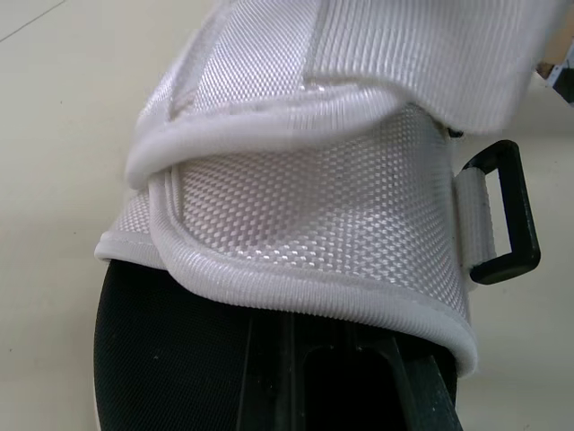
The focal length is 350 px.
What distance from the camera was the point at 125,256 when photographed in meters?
0.076

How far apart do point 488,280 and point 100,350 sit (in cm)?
9.2

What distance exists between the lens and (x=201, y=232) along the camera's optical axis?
0.063 metres

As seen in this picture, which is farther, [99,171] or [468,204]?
[99,171]

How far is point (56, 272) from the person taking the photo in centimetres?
11.7

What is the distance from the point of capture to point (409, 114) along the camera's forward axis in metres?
0.069

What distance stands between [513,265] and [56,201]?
0.505 ft

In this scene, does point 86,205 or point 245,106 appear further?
point 86,205

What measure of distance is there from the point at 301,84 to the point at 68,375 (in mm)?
95

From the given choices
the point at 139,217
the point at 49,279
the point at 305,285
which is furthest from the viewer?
the point at 49,279

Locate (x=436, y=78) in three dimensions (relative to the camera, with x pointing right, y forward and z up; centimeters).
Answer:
(2.8, 6.6, 2.6)

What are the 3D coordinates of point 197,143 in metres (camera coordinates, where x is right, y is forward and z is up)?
(-0.016, 0.063, 0.013)

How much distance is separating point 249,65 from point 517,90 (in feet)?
0.171

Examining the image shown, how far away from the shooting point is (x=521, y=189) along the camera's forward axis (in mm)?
73

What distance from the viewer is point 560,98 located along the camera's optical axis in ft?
0.696

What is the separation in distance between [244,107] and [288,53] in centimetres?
1.4

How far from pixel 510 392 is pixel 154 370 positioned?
0.309ft

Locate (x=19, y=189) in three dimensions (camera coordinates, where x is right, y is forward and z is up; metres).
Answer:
(-0.110, 0.144, 0.011)

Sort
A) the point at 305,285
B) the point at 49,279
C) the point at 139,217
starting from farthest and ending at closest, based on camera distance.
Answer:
1. the point at 49,279
2. the point at 139,217
3. the point at 305,285

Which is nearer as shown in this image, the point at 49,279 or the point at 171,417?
the point at 171,417

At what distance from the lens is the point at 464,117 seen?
71 millimetres

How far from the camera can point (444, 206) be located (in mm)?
79

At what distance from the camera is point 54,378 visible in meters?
0.093
